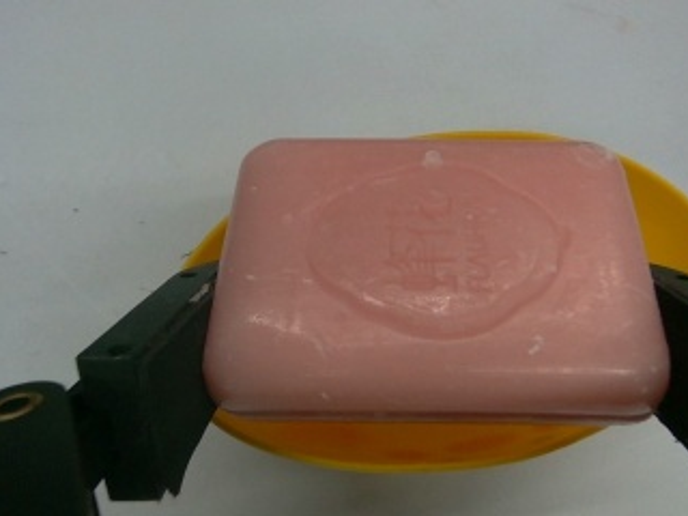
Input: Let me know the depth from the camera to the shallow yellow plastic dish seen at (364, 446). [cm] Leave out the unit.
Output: 9.9
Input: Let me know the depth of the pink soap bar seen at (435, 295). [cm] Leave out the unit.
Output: 7.4
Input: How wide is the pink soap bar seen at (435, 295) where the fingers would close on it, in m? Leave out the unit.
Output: 0.049
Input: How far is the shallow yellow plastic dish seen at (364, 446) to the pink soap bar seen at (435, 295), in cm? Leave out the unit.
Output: 4.4
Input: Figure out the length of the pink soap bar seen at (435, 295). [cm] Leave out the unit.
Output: 7.2
